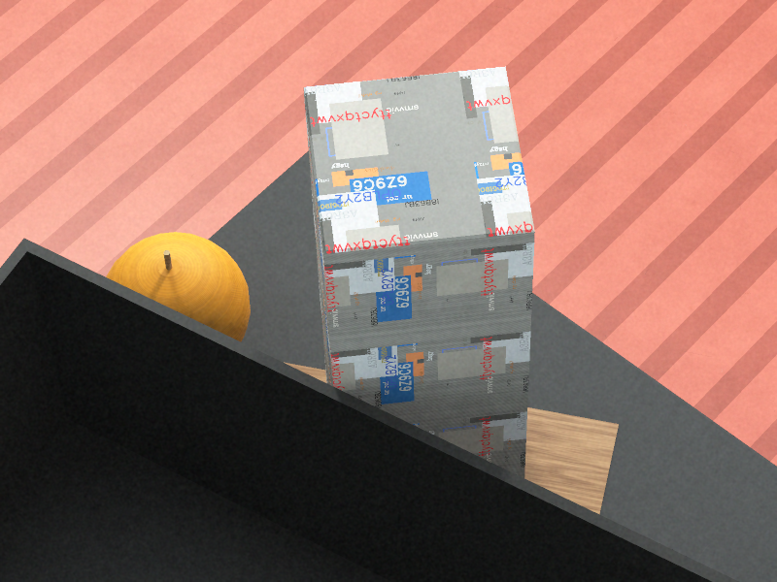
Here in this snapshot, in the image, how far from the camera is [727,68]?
211.9 centimetres

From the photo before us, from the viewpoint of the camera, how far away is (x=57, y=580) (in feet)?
3.301

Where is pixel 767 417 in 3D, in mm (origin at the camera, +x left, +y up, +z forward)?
(-281, -94, 1933)

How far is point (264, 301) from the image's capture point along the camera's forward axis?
1081 millimetres

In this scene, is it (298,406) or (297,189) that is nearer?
(298,406)

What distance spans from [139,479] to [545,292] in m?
0.997

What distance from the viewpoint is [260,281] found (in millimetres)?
1087

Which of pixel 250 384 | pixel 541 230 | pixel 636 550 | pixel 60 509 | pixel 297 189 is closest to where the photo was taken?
pixel 636 550

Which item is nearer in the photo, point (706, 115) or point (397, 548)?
point (397, 548)

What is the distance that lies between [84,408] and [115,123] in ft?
3.576

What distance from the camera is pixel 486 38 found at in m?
2.143

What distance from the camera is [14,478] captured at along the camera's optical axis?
102.5 centimetres

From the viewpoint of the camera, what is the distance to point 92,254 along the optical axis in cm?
202.9

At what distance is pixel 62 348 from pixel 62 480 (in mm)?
62

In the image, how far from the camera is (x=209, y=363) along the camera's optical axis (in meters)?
0.942

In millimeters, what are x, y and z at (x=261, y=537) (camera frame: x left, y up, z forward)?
(49, -96, 1015)

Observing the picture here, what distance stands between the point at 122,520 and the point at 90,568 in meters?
0.024
